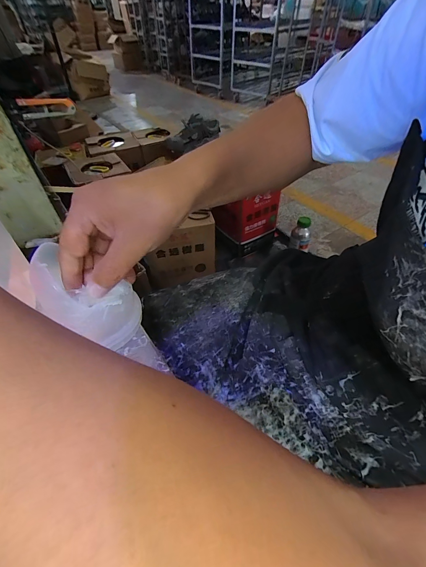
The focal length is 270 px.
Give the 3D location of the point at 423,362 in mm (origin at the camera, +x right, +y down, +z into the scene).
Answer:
(148, 56, 187)

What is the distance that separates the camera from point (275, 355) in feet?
1.276

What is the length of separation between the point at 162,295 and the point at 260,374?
0.218m

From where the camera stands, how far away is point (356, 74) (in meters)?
0.248

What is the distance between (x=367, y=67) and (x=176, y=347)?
15.42 inches

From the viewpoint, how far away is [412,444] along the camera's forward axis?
265 mm

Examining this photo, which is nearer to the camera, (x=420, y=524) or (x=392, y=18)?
(x=420, y=524)

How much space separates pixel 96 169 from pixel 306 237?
972 millimetres

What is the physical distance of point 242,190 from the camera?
0.291 meters

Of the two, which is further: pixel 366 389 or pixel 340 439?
pixel 340 439

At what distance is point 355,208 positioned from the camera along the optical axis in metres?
1.798

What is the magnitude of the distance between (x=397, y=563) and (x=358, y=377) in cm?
22.3

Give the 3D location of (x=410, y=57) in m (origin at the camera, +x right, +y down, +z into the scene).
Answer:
(0.151, -0.173, 0.204)

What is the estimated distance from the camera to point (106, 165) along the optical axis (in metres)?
1.205

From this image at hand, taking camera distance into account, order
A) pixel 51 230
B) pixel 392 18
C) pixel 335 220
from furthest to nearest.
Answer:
pixel 335 220 > pixel 51 230 > pixel 392 18

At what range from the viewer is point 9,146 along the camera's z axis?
1.074 feet

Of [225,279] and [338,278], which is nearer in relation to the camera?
[338,278]

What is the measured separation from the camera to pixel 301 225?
1139mm

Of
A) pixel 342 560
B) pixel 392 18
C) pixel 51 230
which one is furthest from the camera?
pixel 51 230

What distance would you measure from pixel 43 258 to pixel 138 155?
1.228 meters

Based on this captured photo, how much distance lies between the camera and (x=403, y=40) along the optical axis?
0.207 m

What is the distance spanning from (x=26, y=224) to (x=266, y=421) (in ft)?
1.454

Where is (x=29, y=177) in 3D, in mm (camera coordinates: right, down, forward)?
(-248, -143, 359)
